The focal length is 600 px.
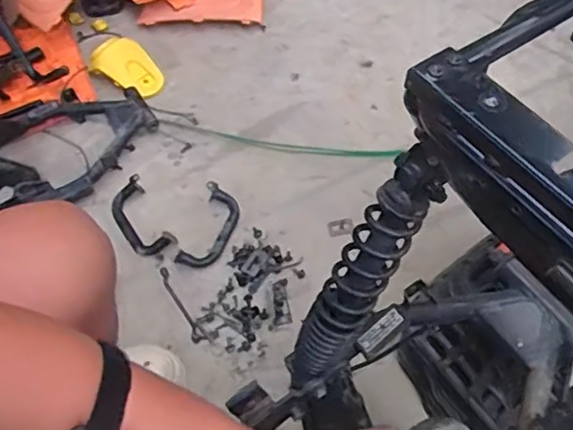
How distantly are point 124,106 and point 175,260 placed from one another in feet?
1.10

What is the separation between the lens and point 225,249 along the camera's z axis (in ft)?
3.39

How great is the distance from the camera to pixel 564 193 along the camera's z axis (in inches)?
11.79

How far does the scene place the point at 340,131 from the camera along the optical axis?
1.10m

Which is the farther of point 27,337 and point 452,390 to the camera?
point 452,390

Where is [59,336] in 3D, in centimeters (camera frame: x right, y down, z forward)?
(-14.0, 7.3, 41.0)

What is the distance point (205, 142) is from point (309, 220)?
0.27 meters

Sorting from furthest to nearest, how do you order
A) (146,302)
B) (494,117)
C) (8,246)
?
1. (146,302)
2. (8,246)
3. (494,117)

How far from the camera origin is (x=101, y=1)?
1321 mm

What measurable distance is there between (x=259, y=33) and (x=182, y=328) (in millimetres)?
667

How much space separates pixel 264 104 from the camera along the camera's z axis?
1237mm

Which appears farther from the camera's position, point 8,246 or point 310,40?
point 310,40

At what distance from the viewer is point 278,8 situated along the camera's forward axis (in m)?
1.33

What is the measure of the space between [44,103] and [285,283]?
0.58 metres

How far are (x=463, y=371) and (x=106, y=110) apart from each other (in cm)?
79.9

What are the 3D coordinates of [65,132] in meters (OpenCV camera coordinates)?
(-0.418, -0.162, 1.186)

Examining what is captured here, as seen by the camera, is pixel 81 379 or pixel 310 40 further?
pixel 310 40

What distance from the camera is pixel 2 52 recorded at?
1.29 metres

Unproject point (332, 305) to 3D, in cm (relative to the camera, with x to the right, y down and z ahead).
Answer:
(4.2, 7.6, 53.7)

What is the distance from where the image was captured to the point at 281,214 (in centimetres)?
104.8

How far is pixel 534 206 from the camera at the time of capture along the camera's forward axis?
1.023 feet

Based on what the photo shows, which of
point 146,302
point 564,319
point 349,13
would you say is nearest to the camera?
point 564,319

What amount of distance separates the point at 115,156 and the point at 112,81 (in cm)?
17.3
